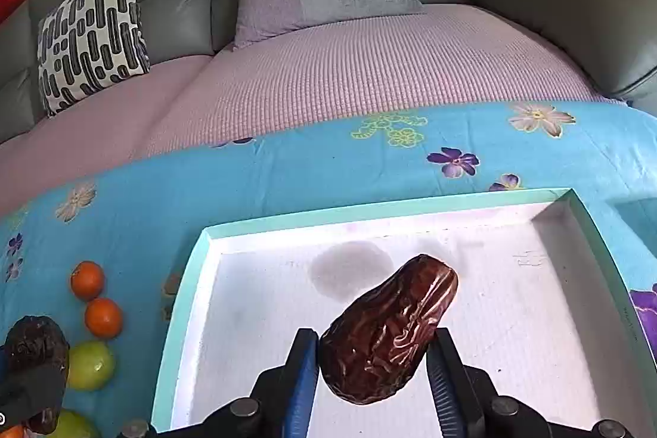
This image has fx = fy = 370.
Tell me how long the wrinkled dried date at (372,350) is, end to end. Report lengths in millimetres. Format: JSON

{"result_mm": 53}

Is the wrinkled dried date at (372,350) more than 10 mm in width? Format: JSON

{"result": true}

